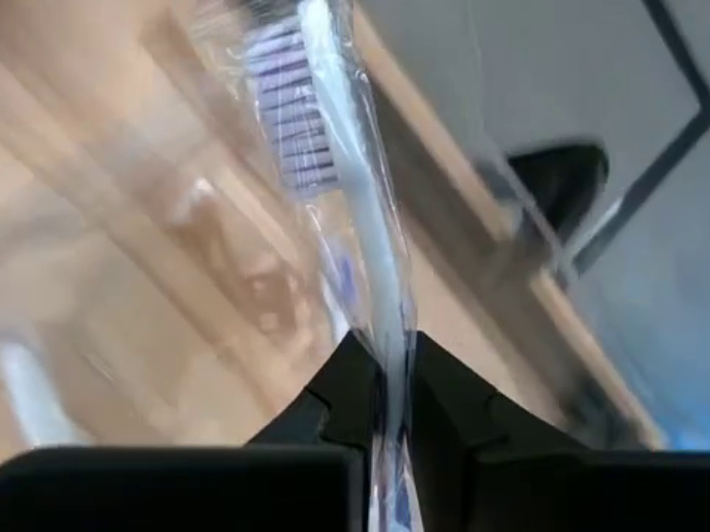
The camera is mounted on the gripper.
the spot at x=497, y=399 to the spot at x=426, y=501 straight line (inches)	0.9
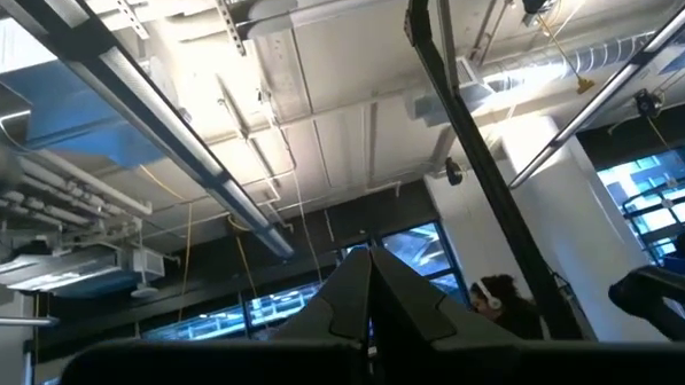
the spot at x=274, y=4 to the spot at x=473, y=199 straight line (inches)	136.4
